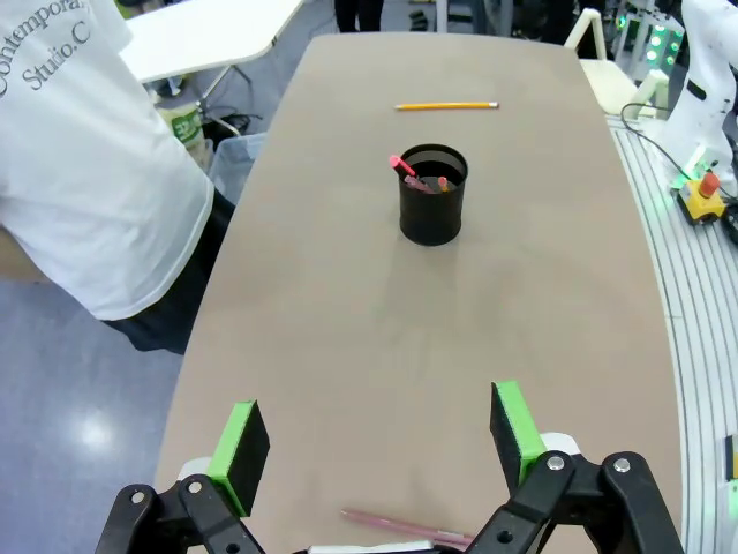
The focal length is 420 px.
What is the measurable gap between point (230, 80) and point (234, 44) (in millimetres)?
1922

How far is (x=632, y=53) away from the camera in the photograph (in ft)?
6.893

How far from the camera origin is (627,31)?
200.9 centimetres

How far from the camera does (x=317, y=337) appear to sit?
1.576 ft

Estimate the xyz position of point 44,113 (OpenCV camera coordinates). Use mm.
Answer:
(-430, -226, 394)

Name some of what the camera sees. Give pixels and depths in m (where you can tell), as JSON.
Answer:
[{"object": "black mesh pen holder", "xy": [432, 200]}, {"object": "red-button box", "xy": [703, 194], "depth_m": 0.625}, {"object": "yellow pencil", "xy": [449, 106], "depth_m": 0.665}]

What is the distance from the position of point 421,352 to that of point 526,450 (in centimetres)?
36.0

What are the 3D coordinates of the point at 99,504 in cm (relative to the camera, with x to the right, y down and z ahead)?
(-107.4, 86.5, 124.1)

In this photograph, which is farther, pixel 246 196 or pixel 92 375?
pixel 92 375

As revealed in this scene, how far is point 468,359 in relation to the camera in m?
0.450

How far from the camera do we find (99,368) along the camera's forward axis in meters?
1.540

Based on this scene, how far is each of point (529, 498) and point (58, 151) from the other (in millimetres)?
628

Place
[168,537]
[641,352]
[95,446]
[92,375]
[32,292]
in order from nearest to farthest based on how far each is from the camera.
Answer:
1. [168,537]
2. [641,352]
3. [95,446]
4. [92,375]
5. [32,292]

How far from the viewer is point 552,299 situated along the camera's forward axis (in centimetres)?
47.6

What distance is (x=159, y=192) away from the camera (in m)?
0.610

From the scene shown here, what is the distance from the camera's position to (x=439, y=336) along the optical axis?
0.468 metres

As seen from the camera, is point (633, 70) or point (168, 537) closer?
point (168, 537)

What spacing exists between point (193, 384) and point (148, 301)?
11.33 inches
